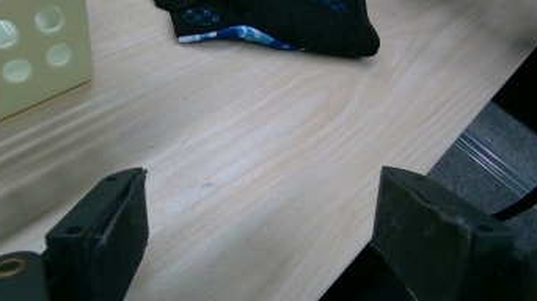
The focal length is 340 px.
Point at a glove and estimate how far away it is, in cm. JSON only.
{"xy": [284, 11], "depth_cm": 18.5}
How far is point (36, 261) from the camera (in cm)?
6.2
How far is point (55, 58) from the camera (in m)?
0.12
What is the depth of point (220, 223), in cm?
12.7
